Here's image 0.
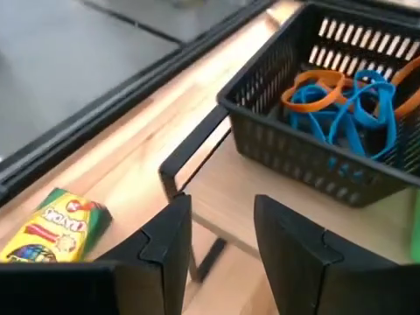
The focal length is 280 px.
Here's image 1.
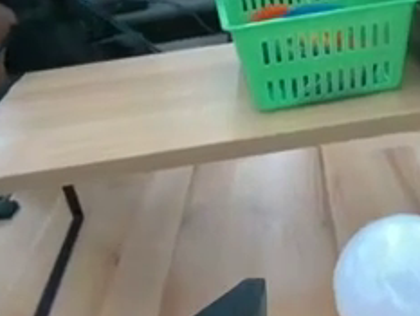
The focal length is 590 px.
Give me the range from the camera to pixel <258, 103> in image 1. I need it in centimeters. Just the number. 35.7
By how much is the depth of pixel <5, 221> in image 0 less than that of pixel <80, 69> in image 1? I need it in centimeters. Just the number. 18.9
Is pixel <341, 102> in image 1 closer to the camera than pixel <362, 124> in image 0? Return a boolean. False
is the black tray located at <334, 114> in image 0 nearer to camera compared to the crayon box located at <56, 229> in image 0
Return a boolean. True
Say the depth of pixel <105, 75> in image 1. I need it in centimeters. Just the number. 48.7
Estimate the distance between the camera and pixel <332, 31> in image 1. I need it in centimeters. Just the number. 33.0
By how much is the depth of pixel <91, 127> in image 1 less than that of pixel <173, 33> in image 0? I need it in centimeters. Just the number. 187.5
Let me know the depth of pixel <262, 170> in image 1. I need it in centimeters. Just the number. 61.3
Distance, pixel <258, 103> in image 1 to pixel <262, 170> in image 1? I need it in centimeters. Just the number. 26.1
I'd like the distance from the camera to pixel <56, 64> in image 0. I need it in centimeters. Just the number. 197.3
